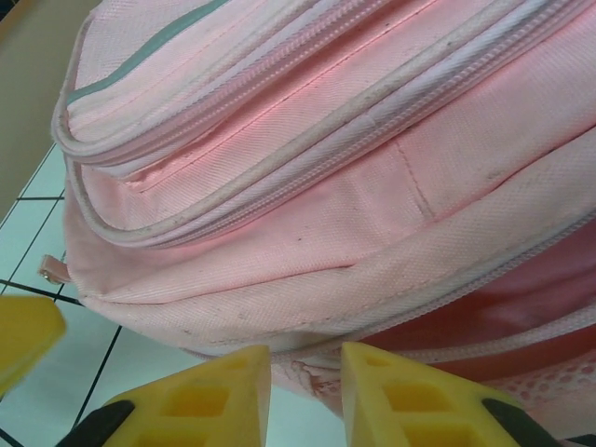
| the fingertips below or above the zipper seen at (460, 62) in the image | below |
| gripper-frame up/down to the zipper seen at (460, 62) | up by 68 mm |
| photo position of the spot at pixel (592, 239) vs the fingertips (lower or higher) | higher |
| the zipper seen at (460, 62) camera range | 92 mm |
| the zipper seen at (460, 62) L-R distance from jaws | right by 39 mm |
